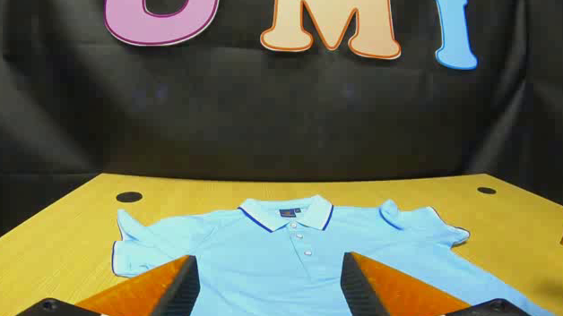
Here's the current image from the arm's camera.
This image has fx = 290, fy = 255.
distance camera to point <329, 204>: 51.3 centimeters.
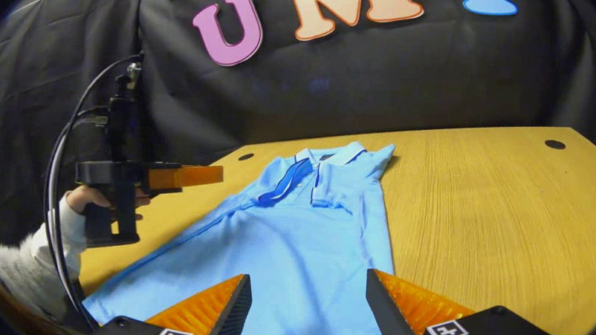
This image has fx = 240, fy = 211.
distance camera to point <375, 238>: 24.5 centimeters.
